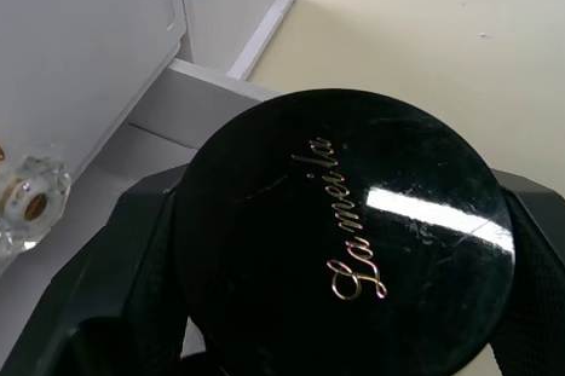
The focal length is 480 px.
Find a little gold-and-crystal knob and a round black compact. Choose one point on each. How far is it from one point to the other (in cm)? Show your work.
Little gold-and-crystal knob: pixel (12, 201), depth ~ 7.4 cm
Round black compact: pixel (344, 243), depth ~ 6.4 cm
Gap across the image ~ 5.0 cm
Depth gap = 7.4 - 6.4 = 1.0 cm
Distance = sqrt(gap across the image**2 + depth gap**2) = sqrt(5.0**2 + 1.0**2) = 5.1 cm
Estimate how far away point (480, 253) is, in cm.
6.5
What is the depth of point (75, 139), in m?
0.107
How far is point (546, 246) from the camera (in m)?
0.065
